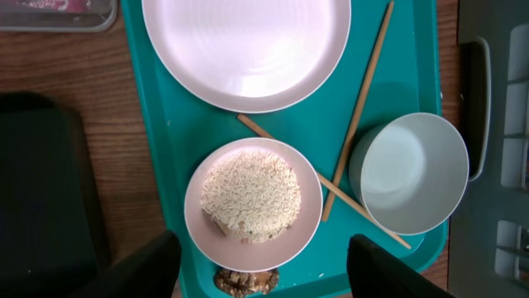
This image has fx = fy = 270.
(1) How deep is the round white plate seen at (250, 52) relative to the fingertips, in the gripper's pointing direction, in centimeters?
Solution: Looks like 20.0 cm.
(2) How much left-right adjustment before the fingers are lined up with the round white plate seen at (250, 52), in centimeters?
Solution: Probably 1.4 cm left.
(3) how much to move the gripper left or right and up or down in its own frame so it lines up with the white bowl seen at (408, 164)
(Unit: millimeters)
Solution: Shift 162 mm right and 75 mm down.
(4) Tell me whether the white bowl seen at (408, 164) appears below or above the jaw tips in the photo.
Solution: In the photo, the white bowl seen at (408, 164) is above the jaw tips.
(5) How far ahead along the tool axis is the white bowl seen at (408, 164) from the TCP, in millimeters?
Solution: Roughly 193 mm ahead of the tips.
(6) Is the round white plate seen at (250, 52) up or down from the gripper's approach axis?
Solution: Move the gripper up.
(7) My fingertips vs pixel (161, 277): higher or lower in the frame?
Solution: In the frame, the fingertips appear higher than pixel (161, 277).
